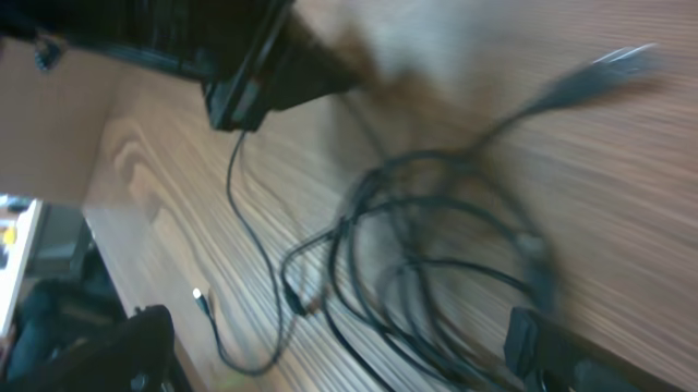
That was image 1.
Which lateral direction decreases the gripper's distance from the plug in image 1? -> right
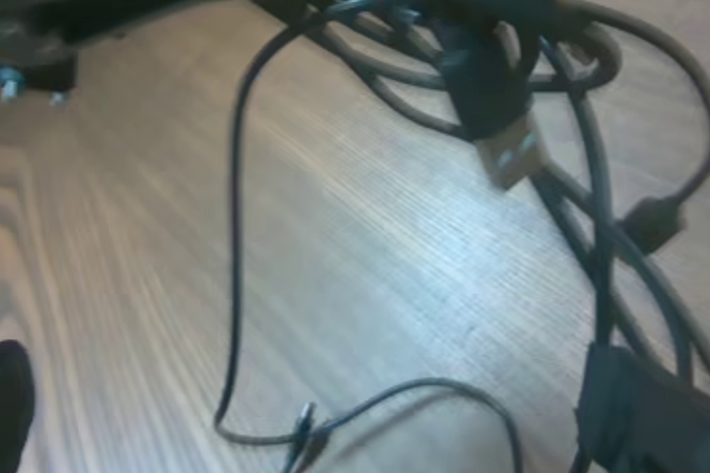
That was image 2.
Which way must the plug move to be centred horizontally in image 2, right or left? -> left
